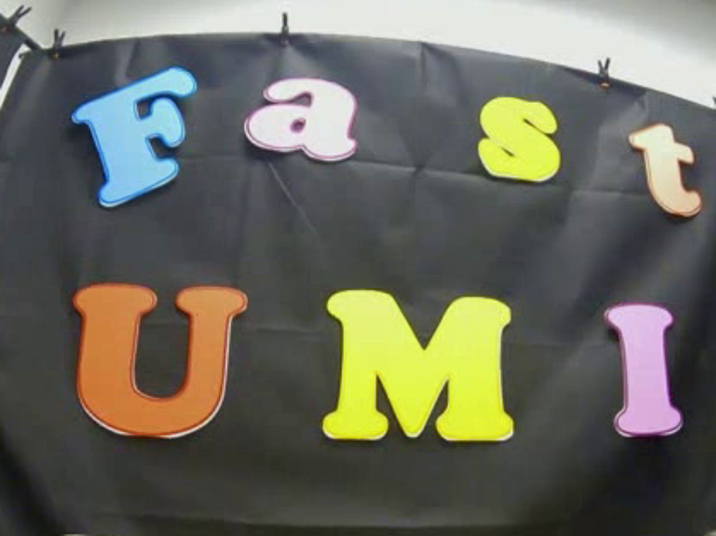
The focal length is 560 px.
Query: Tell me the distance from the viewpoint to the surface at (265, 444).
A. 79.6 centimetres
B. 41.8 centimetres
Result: A. 79.6 centimetres
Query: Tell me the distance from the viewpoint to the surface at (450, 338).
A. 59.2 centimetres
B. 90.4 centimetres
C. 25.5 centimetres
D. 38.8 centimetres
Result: B. 90.4 centimetres
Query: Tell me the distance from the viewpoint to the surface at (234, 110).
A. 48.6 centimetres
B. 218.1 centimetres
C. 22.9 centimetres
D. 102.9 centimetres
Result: D. 102.9 centimetres
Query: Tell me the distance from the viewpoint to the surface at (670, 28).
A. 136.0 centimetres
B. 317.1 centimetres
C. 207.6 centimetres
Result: A. 136.0 centimetres
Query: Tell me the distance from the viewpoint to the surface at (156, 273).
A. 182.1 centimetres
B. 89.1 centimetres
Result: B. 89.1 centimetres
